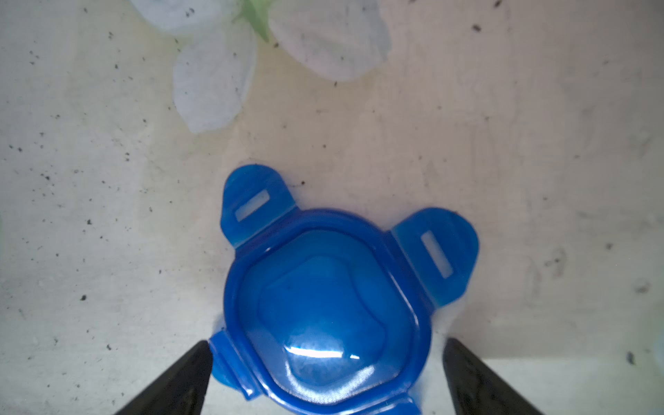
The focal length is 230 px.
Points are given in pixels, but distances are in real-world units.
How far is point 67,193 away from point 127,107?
5.9 centimetres

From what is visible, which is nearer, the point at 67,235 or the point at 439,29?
the point at 439,29

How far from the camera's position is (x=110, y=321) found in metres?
0.135

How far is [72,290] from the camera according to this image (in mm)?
136

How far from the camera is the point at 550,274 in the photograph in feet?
0.301

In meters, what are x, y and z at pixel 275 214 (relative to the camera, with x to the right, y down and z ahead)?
(-0.022, -0.001, 0.101)

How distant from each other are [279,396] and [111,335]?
10.9cm

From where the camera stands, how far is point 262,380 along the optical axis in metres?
0.109

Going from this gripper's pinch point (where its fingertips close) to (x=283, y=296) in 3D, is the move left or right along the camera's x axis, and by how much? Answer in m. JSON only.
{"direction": "left", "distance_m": 0.019}

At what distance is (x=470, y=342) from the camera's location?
4.02 inches

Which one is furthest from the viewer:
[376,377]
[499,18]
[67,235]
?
[67,235]

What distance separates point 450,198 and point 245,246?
3.50 inches

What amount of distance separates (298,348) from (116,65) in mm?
148

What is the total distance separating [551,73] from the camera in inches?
3.19

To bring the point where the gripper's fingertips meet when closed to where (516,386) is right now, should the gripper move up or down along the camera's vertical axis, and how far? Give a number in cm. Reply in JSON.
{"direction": "down", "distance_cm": 1.9}

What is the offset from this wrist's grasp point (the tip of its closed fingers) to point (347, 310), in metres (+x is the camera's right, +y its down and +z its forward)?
(0.009, -0.013, 0.006)

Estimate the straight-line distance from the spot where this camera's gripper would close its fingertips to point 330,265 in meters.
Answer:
0.032

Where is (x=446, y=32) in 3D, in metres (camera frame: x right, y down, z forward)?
(0.044, -0.062, 0.084)

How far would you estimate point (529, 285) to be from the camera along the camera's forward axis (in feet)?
0.308

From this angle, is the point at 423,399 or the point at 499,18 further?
the point at 423,399

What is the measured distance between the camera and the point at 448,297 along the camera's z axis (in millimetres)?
96

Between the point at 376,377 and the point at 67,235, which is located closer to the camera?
the point at 376,377

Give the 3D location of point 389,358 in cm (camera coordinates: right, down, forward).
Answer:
(2.8, 5.7, 10.0)

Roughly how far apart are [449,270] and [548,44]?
81mm

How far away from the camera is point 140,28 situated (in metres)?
0.104

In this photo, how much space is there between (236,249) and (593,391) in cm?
16.2

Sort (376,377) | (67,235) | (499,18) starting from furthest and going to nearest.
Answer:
1. (67,235)
2. (376,377)
3. (499,18)
